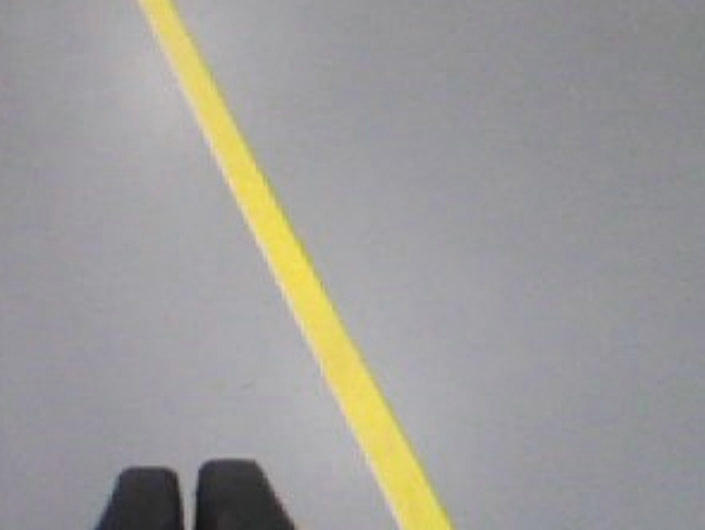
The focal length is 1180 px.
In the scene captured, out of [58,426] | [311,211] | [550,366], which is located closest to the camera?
[58,426]

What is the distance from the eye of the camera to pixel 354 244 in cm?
163.8

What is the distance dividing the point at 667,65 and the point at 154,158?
889 mm

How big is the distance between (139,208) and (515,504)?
654mm

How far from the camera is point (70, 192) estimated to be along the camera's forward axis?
1.647 metres

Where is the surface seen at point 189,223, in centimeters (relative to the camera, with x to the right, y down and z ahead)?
(-22.5, -5.9, 162.8)

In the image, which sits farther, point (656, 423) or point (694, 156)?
point (694, 156)

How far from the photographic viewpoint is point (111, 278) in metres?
1.534

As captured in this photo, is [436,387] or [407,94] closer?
[436,387]

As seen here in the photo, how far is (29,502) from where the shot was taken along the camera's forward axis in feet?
4.152

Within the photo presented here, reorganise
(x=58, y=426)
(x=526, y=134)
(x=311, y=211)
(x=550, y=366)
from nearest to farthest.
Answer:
(x=58, y=426) < (x=550, y=366) < (x=311, y=211) < (x=526, y=134)

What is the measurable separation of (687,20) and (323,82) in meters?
0.683

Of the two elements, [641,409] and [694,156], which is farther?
[694,156]

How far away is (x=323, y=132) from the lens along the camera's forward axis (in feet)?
5.964

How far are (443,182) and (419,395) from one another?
41.8 cm

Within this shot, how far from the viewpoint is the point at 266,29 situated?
79.42 inches

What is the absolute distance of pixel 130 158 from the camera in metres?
1.717

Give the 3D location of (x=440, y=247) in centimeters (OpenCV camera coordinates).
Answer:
(12.0, -2.5, 165.4)

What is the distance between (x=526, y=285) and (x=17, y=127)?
2.566 feet

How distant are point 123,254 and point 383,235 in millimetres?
363

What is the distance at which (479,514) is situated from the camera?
1.335 metres

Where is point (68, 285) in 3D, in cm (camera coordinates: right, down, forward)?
(-37.1, 2.7, 151.3)

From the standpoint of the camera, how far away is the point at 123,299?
4.944 feet
